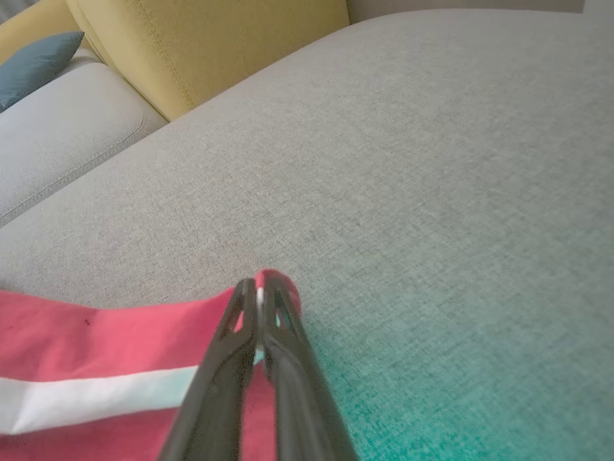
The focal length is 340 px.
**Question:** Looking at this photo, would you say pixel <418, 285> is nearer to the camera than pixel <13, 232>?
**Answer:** yes

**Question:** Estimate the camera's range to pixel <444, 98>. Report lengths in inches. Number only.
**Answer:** 8.4

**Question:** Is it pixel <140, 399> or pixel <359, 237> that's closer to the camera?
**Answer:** pixel <140, 399>

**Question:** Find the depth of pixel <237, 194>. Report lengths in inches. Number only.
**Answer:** 7.6

